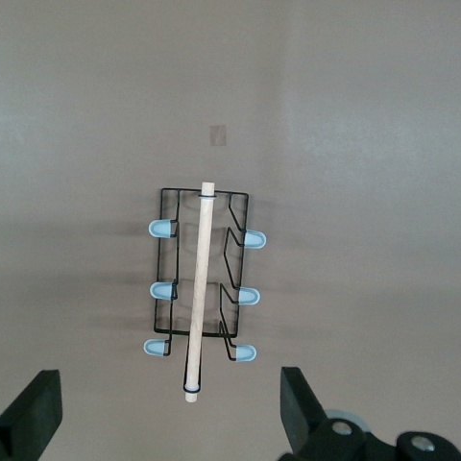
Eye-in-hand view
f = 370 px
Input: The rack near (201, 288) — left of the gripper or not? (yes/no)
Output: no
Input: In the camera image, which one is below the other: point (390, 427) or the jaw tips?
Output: point (390, 427)
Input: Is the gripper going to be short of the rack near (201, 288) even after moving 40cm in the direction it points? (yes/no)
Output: no
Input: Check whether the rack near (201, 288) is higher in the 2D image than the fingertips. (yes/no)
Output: yes
